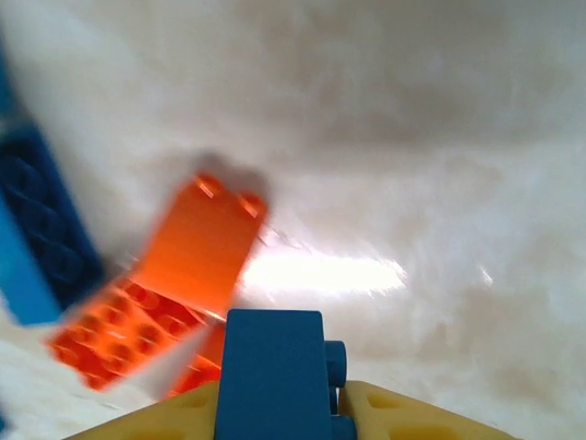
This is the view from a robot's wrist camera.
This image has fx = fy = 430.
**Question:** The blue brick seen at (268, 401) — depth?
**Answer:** 7.4 cm.

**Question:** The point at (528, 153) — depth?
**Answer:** 13.7 cm.

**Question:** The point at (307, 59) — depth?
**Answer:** 13.3 cm.

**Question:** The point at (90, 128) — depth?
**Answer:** 14.9 cm.

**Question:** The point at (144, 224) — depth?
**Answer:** 16.1 cm.

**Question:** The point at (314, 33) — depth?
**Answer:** 13.0 cm.

